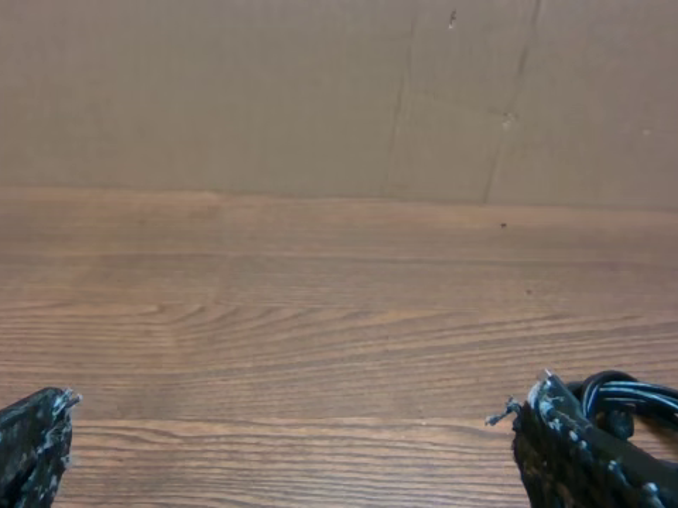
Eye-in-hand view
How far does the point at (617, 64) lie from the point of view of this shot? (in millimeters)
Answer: The point at (617, 64) sits about 601 millimeters away.
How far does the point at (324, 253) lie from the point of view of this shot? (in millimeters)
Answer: The point at (324, 253) sits about 492 millimeters away.
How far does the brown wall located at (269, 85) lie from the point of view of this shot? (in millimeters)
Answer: The brown wall located at (269, 85) sits about 551 millimeters away.
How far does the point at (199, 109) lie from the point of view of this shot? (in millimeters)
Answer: The point at (199, 109) sits about 552 millimeters away.
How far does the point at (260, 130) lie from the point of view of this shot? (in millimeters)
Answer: The point at (260, 130) sits about 575 millimeters away.
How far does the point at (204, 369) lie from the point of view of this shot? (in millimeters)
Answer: The point at (204, 369) sits about 326 millimeters away.
